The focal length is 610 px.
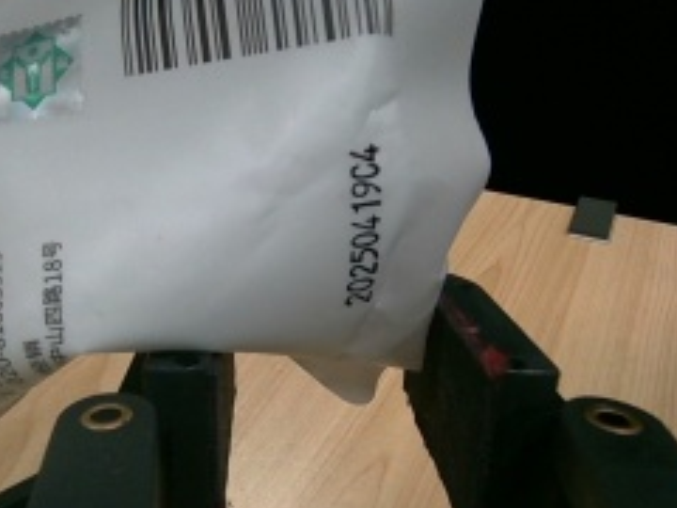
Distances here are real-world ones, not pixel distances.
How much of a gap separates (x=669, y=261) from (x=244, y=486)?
250mm

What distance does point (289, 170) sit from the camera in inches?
2.63

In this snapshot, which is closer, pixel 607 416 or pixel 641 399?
pixel 607 416

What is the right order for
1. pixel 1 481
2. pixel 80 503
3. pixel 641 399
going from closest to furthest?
pixel 80 503, pixel 1 481, pixel 641 399

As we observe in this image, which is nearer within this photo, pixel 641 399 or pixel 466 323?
pixel 466 323

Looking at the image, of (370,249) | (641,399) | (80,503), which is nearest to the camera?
(80,503)

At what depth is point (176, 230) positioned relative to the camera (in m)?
0.065

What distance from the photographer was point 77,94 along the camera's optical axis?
69 millimetres

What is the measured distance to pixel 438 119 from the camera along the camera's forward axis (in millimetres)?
73

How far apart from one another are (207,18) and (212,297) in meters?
0.031

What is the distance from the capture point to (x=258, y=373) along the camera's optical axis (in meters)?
0.253

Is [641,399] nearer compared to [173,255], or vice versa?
[173,255]

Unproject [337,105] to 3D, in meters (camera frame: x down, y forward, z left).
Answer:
(-0.016, 0.068, 0.000)

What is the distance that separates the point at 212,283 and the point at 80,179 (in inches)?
0.77

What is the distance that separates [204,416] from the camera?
70 millimetres

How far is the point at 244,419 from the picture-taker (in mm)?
231

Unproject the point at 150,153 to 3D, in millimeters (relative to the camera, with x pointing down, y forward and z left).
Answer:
(-11, 67, 21)

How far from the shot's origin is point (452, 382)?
83 mm

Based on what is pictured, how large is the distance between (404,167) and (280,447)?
0.560 feet

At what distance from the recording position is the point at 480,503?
0.253 feet

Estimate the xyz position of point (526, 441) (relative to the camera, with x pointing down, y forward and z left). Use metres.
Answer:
(0.022, 0.074, -0.022)
